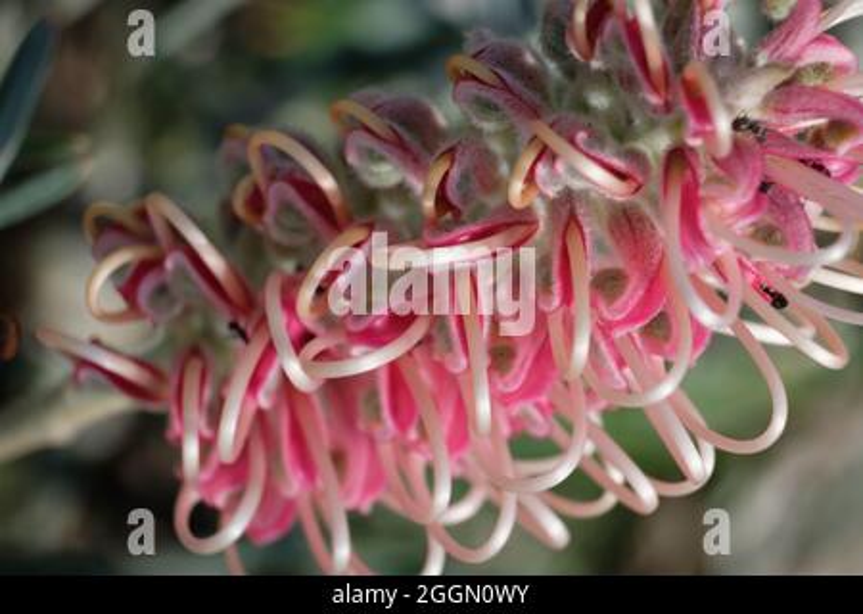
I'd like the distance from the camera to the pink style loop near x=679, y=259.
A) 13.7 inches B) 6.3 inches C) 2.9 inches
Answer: B
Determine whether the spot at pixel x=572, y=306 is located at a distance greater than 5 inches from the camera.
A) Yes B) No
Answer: A
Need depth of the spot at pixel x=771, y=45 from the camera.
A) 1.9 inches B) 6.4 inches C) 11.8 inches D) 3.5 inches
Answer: B
